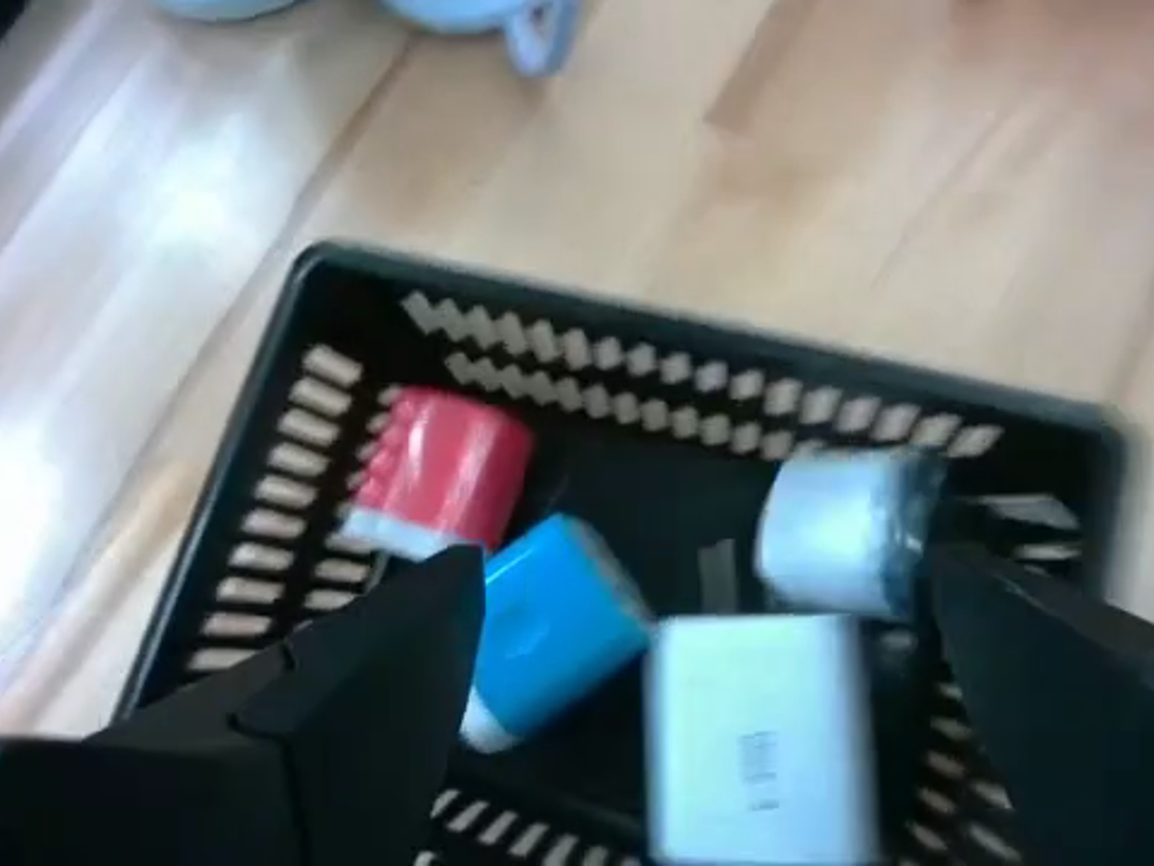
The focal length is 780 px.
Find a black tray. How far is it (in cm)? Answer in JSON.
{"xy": [669, 405], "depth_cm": 16.3}
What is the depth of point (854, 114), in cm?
19.7
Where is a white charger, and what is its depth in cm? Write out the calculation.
Pixel: (760, 744)
Endpoints: (647, 740), (871, 740)
Size in pixels = 871 - 647 = 224 px
Physical size ≈ 4.0 cm
Distance = focal length * physical size / size in pixels = 780 * 4.0 / 224 = 13.9 cm
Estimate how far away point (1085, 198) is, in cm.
18.2
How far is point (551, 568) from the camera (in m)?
0.149
